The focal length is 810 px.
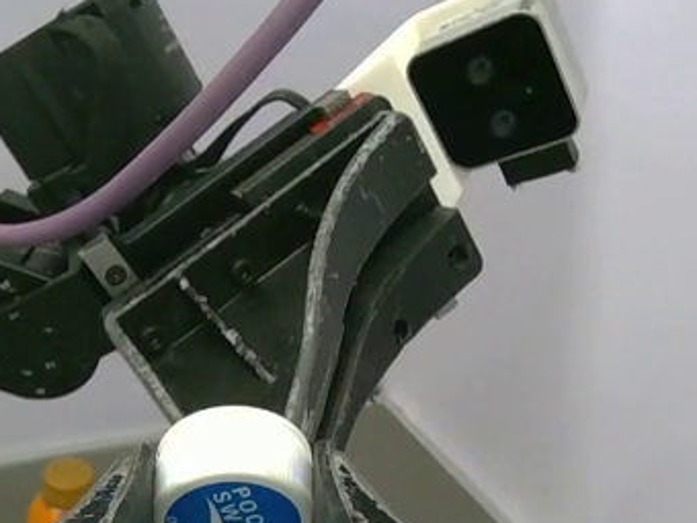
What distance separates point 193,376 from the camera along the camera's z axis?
7.77 inches

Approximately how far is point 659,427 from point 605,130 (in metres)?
0.275

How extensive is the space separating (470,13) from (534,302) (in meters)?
0.631

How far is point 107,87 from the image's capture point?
0.856ft

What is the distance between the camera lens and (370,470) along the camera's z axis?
894 mm

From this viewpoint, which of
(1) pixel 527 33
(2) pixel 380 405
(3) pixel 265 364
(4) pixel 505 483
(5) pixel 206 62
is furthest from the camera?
(2) pixel 380 405

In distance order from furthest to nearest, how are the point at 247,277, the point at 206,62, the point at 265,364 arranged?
the point at 206,62
the point at 247,277
the point at 265,364

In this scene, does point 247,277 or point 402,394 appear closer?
point 247,277

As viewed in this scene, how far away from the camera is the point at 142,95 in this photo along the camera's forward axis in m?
0.268

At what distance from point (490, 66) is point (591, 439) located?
62.7 cm

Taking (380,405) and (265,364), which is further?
(380,405)

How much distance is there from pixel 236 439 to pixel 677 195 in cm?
66.6

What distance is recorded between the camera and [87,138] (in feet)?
0.870

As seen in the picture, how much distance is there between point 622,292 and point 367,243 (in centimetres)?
60.9

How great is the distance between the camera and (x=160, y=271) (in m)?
0.218

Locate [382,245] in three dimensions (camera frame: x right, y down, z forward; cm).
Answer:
(0.9, -0.4, 23.8)

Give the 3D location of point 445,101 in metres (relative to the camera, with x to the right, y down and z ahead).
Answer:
(0.029, -0.048, 0.260)

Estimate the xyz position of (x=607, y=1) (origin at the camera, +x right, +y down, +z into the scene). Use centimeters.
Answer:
(23.0, -23.0, 78.0)

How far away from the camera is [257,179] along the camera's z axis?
0.227 m

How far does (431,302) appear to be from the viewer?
23.7cm

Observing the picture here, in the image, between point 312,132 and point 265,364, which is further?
point 312,132

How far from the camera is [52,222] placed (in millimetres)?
247

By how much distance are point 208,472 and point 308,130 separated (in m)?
0.130
